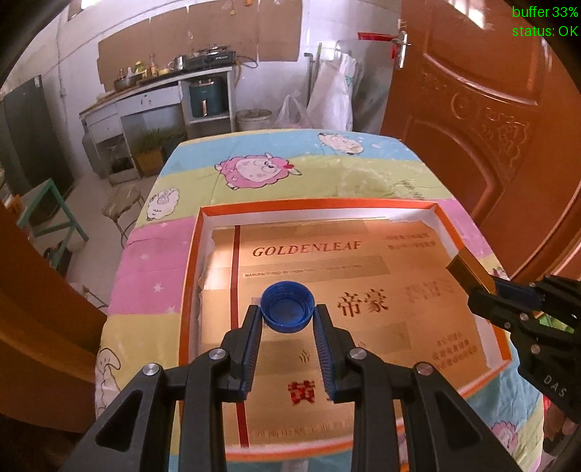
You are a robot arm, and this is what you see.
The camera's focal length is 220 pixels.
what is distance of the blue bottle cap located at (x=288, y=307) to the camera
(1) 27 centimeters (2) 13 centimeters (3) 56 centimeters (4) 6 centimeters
(2)
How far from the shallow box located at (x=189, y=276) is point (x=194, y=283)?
1 centimeter
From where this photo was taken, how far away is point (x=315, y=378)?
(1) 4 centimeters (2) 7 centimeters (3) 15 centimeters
(3)
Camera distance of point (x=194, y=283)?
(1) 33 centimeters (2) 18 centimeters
(2)
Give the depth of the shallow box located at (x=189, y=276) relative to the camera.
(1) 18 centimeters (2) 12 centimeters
(1)
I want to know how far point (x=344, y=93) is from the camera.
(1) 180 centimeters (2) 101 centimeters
(2)
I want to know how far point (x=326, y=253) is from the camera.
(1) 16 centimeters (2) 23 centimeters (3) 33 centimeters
(2)
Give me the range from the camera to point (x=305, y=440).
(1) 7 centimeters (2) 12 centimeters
(2)
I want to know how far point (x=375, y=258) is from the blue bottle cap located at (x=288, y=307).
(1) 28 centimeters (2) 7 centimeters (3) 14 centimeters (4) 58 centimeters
(3)
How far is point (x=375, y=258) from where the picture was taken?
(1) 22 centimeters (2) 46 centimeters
(1)
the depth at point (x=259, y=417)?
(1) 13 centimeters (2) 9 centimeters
(1)
